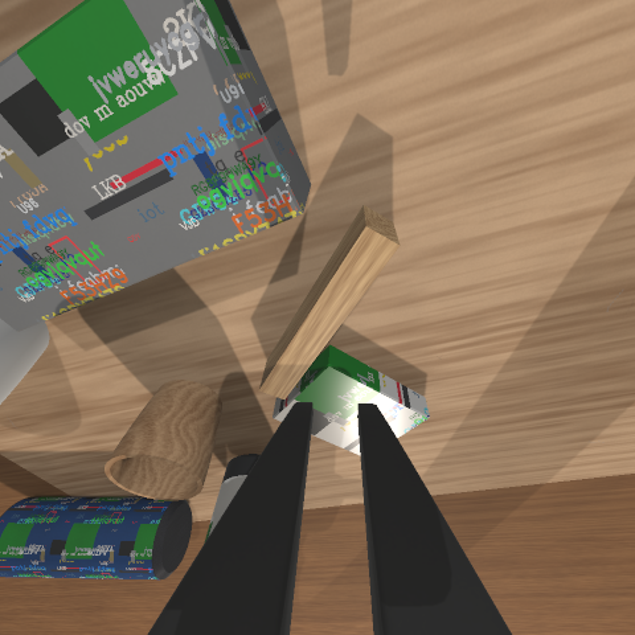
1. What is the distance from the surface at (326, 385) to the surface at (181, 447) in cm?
7.3cm
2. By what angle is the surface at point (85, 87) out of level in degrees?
0 deg
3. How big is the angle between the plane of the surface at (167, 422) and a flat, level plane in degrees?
86 deg
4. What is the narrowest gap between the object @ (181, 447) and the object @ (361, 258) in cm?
4.0cm
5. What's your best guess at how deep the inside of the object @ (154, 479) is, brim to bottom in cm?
4.0cm
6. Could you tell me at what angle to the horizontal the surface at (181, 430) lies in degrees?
86 deg
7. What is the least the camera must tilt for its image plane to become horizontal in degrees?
38 deg
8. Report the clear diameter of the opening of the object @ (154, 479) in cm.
4.0cm
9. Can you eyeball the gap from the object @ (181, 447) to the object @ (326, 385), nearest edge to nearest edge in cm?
3.1cm
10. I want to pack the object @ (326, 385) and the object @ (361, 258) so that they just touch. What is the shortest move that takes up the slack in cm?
0.6cm
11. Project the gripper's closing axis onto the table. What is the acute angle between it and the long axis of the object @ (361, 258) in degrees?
61 deg
